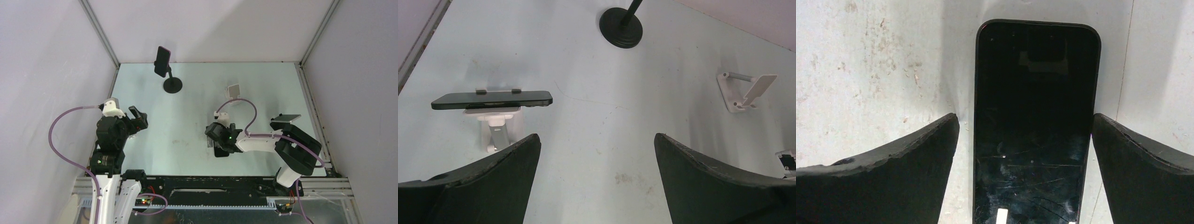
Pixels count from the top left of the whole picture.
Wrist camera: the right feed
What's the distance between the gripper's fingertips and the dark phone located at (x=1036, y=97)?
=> Close to 17 mm.
